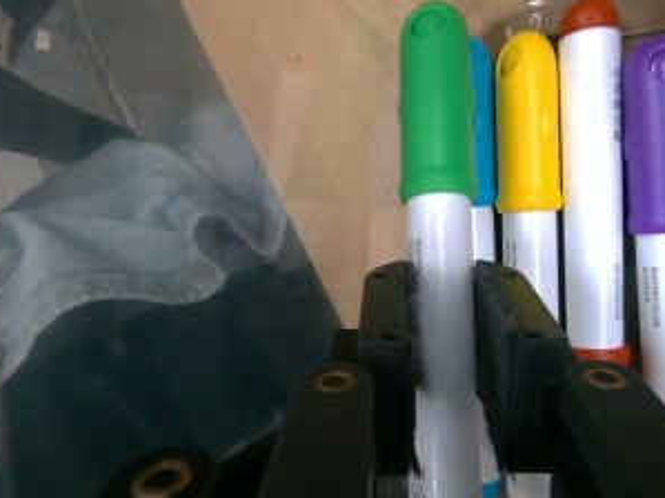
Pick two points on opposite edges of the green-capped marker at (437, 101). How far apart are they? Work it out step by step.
Physical span ~ 1.6 cm
Endpoints: (401, 101), (474, 101)
Apparent span = 474 - 401 = 73 px
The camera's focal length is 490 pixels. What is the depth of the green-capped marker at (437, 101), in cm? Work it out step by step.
Distance from the camera = focal length * physical span / apparent span = 490 * 1.6 / 73 = 10.7 cm
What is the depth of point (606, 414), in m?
0.06
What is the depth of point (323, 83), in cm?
16.6
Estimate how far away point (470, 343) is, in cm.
9.8
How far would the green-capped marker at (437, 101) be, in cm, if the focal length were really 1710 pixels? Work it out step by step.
Distance from the camera = focal length * physical span / apparent span = 1710 * 1.6 / 73 = 37.5 cm
